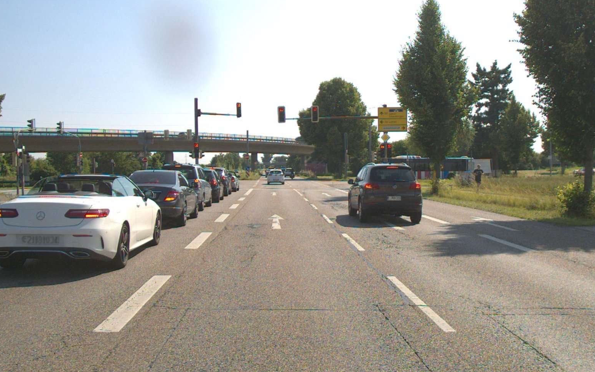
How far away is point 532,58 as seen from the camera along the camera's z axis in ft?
70.8

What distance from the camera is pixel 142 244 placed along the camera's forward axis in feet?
35.4

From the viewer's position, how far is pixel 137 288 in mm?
7831

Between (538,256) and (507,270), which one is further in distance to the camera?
(538,256)

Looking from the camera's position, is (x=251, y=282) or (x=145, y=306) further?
(x=251, y=282)

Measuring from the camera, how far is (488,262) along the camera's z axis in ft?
33.4

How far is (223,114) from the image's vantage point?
50.7 m

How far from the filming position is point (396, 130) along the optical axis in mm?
53285

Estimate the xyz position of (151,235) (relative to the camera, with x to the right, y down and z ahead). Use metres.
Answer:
(-2.73, 0.88, 11.60)

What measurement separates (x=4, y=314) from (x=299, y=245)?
21.5ft

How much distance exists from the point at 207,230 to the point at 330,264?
19.8 feet

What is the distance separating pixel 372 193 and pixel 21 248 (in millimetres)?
10618

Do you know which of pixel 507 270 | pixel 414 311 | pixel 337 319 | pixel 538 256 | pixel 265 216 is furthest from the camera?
pixel 265 216

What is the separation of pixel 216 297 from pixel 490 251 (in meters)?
6.46

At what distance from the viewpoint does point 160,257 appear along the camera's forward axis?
10.6 m

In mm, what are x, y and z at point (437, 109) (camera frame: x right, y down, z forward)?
(8807, -4588, 38928)

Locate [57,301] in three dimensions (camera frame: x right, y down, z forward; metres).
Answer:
(-2.70, 1.24, 6.98)

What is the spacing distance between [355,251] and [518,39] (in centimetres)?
1435

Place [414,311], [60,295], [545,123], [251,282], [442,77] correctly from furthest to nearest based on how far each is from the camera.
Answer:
[442,77] → [545,123] → [251,282] → [60,295] → [414,311]

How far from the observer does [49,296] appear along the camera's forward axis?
7379mm

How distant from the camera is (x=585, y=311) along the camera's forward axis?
685 centimetres

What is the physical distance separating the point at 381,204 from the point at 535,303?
392 inches

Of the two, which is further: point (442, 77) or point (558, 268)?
point (442, 77)
